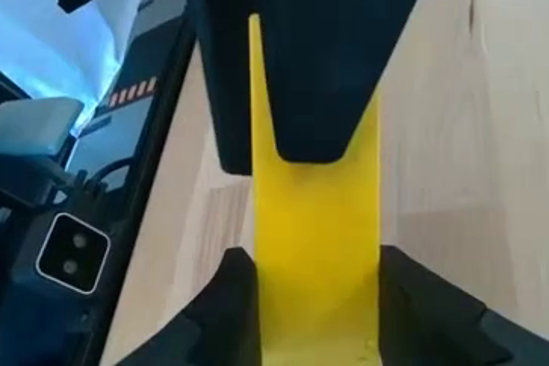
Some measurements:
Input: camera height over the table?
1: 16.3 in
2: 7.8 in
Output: 2
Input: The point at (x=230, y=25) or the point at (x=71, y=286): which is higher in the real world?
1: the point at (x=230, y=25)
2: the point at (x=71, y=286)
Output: 1
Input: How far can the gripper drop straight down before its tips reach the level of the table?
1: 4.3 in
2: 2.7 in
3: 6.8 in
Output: 1
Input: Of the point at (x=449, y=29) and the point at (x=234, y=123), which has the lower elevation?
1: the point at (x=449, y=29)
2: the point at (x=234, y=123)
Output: 1
